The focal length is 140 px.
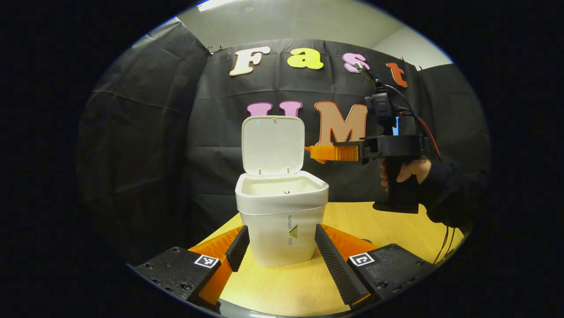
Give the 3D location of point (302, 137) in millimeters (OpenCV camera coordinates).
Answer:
(65, -83, 429)

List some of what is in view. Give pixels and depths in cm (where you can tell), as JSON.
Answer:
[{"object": "wooden desktop", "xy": [286, 287]}, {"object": "garbage bin", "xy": [282, 221], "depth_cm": 26.2}, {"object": "dark sleeve", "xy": [449, 194]}]

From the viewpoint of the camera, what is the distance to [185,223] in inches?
27.02

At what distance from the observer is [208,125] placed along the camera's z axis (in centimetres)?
77.6

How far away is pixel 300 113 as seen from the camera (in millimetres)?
724

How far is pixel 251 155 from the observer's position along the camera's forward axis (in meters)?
0.409

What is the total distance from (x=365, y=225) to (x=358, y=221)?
0.047m

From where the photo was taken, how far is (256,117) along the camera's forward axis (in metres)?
0.383

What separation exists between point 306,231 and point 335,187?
22.85 inches

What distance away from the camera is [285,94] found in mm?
716

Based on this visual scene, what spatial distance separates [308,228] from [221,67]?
1.151 meters

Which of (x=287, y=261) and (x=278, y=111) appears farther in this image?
(x=278, y=111)

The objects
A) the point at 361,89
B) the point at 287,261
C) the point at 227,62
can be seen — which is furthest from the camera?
the point at 227,62

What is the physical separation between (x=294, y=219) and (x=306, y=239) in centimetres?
9.0

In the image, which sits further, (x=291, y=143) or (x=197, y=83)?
(x=197, y=83)

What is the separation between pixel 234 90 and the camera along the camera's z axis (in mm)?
745

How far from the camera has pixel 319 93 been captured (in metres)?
0.692

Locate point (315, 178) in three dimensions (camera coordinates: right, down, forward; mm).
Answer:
(91, 57, 374)
